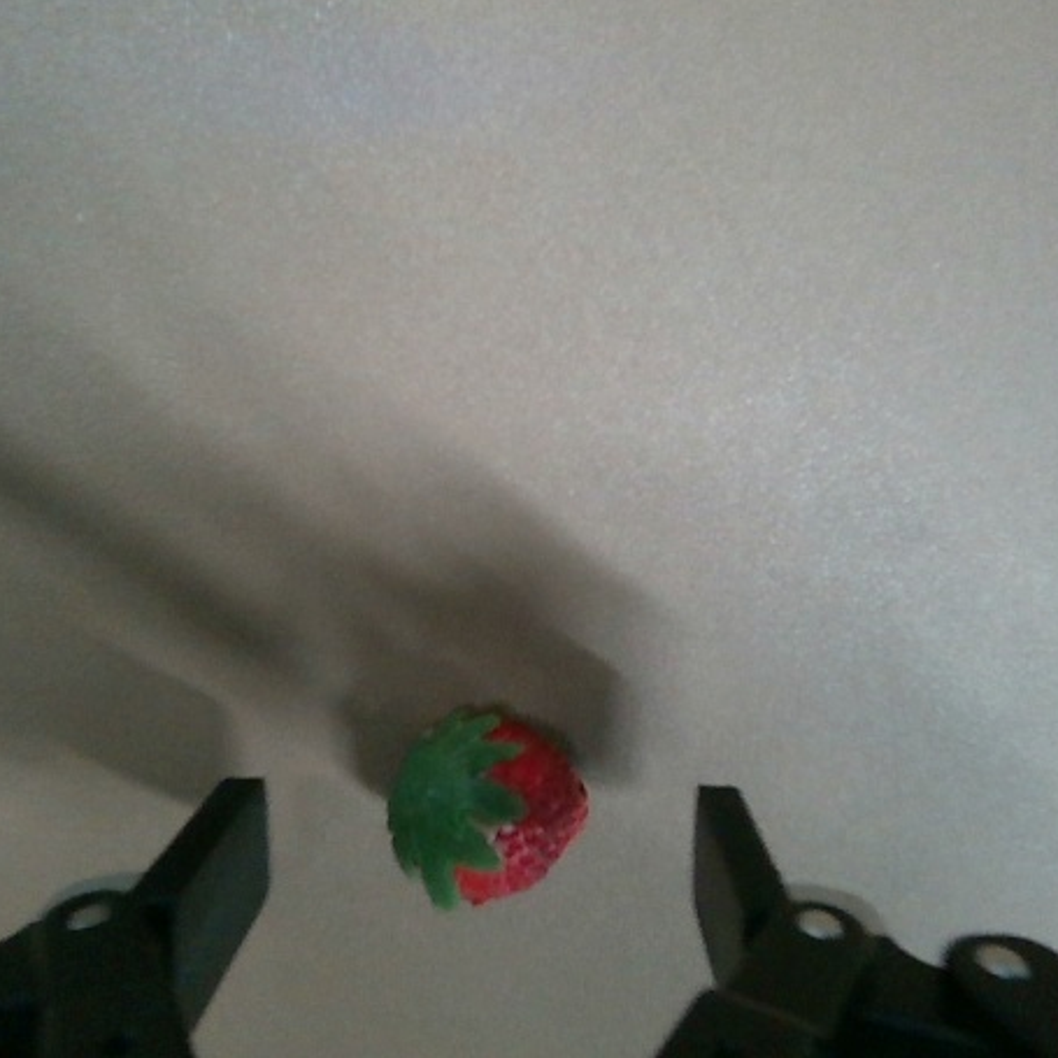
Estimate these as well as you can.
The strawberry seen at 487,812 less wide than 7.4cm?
yes
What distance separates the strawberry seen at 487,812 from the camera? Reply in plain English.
From the viewpoint of this photo, the strawberry seen at 487,812 is 150mm away.
